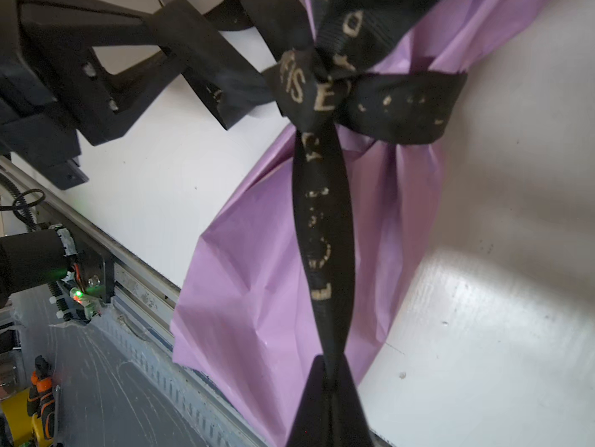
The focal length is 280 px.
Prompt: What distance separates the point at x=482, y=355 from the camera?
Response: 13.7 centimetres.

Prompt: From where the camera stands, is the point at x=438, y=418 or the point at x=593, y=276 closer?
Response: Going with the point at x=593, y=276.

Prompt: Of the point at x=97, y=138 and the point at x=228, y=212, which is a longer way from the camera?
Response: The point at x=97, y=138, I'd say.

Prompt: In this picture, how far from the camera is the point at x=318, y=434?
Response: The depth is 6.4 centimetres.

